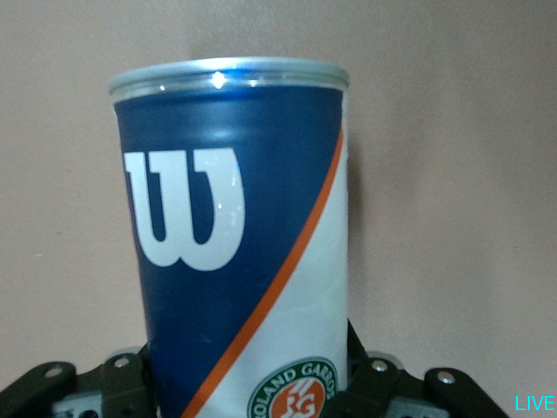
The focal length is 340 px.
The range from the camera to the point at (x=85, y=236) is 0.190 meters.
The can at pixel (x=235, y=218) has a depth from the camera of 0.082 meters.
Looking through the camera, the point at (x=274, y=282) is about 0.088 meters away.
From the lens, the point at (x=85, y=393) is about 0.102 meters away.
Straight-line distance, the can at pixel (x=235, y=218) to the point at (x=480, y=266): 0.155 meters.
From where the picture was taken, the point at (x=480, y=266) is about 0.179 meters away.
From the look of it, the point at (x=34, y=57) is 0.171 meters from the camera.
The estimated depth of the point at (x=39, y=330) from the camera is 0.206 meters.
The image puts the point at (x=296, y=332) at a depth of 0.093 meters.
